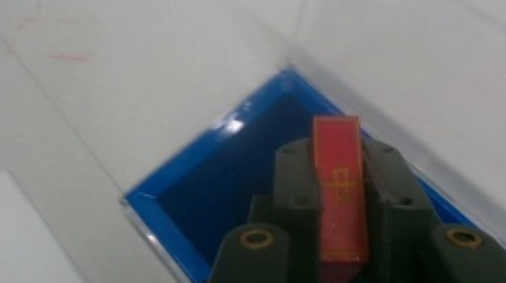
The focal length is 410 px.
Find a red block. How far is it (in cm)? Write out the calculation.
Pixel: (335, 134)
Edges: (335, 118), (345, 282)
Apparent size = √((345 − 335)² + (282 − 118)²) = 164 px
Physical size ≈ 3.8 cm
Depth = focal length × physical size ÷ apparent size = 410 × 3.8 ÷ 164 = 9.5 cm
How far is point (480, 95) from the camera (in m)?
0.181
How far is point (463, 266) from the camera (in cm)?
6.3
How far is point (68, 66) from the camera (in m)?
0.197
